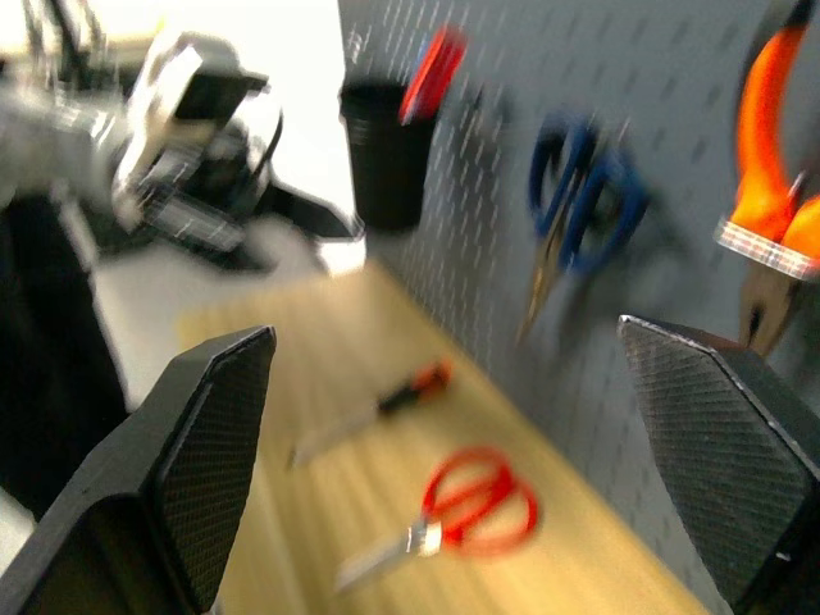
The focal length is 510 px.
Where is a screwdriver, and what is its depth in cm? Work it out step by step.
Position in the image: (431, 381)
Edges: (289, 459), (451, 370)
Size in the image = √((451 − 289)² + (459 − 370)²) = 185 px
Physical size ≈ 17.6 cm
Distance from the camera = focal length × physical size ÷ size in the image = 510 × 17.6 ÷ 185 = 48.5 cm
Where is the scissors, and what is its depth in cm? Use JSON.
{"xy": [596, 172], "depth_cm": 27.5}
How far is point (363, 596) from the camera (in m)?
0.347
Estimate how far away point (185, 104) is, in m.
0.271
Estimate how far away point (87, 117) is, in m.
0.352
